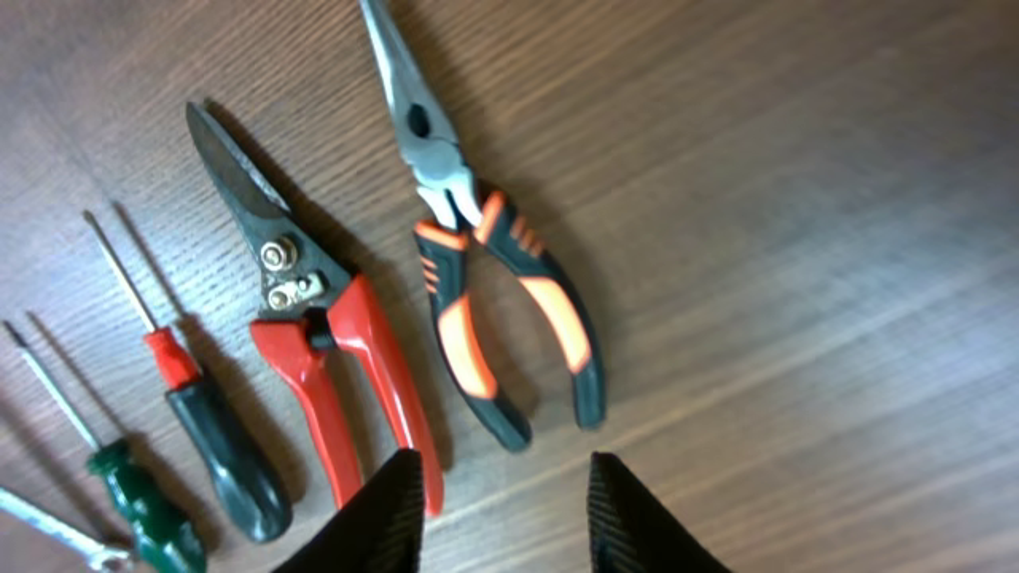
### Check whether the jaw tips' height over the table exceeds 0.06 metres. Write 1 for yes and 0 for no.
1

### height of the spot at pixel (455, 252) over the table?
0.016 metres

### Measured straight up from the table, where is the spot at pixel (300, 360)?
0.016 metres

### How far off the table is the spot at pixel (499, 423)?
0.016 metres

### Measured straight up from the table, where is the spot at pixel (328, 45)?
0.000 metres

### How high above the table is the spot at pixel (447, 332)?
0.017 metres

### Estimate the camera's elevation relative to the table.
0.181 metres

